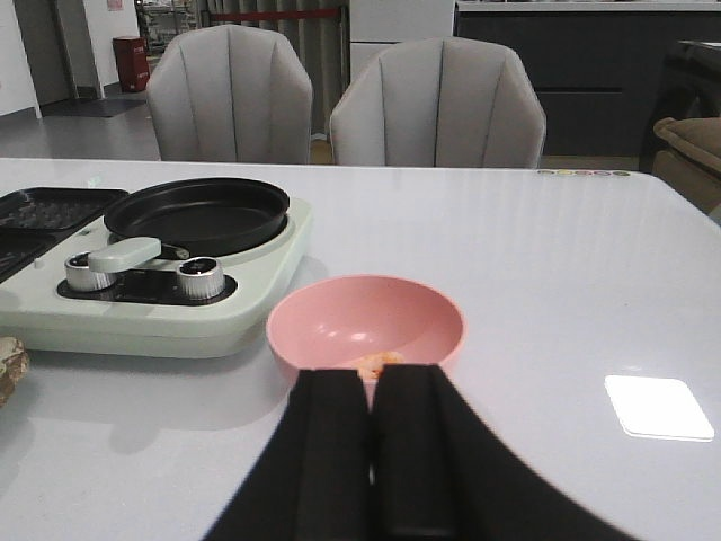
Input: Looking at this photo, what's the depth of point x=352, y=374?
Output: 0.111 metres
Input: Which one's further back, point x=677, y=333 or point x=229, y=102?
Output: point x=229, y=102
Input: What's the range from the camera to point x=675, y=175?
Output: 1.474 metres
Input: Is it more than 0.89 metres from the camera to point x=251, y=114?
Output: yes
